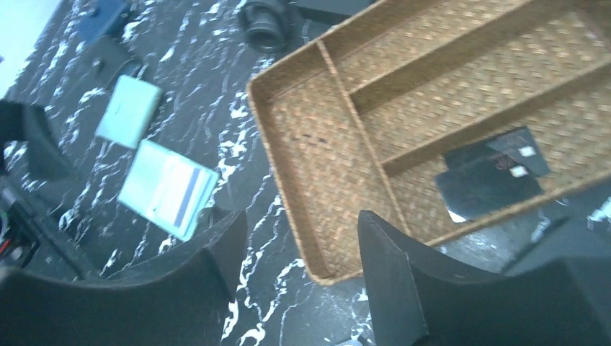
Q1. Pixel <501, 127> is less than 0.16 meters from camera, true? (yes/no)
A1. No

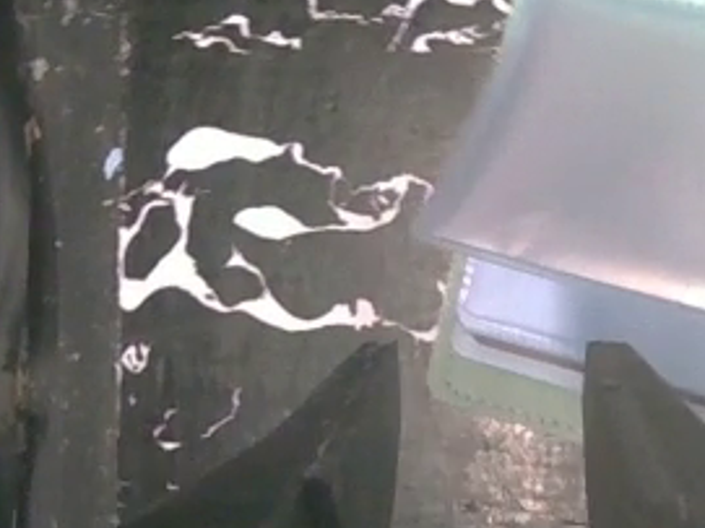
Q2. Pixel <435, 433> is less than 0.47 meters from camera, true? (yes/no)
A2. Yes

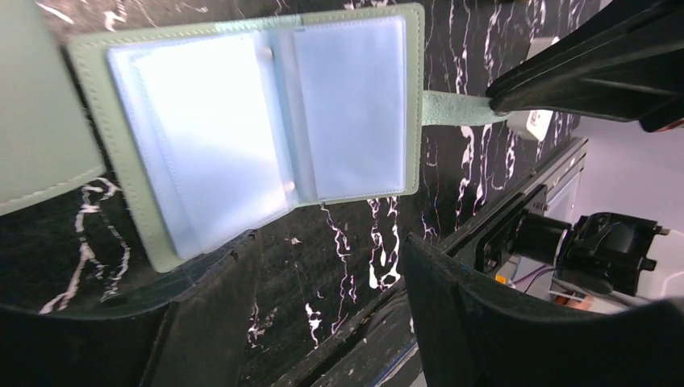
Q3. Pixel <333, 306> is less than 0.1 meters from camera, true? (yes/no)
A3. No

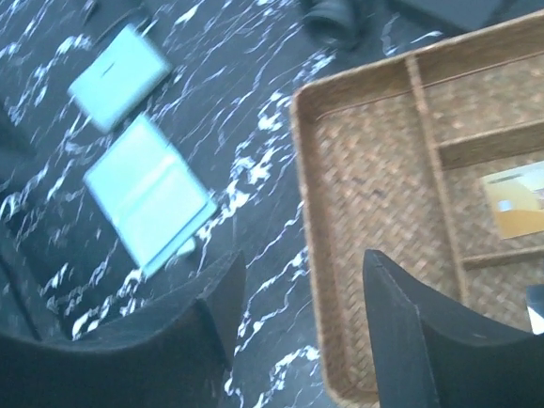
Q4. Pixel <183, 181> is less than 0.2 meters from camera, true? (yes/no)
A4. No

